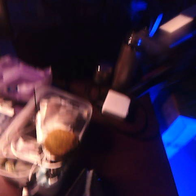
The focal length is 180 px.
whats the distance gripper tips -> the translucent box seen at (80, 107)
Measure in centimetres. Digits only.
36.3
What's the spacing between the jaw tips and the kiwi seen at (59, 141)? Measure in centimetres. Digits only.
28.8
